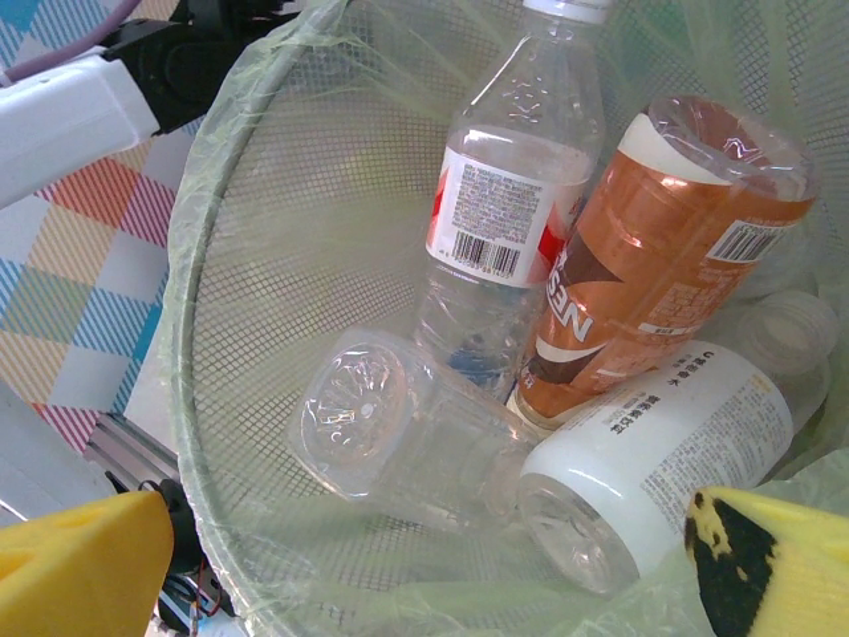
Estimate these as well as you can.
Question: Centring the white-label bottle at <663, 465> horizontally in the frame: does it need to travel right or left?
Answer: Left

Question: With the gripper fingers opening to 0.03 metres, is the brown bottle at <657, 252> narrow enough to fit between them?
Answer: Nope

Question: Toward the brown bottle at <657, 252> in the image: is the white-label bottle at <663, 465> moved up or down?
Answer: Up

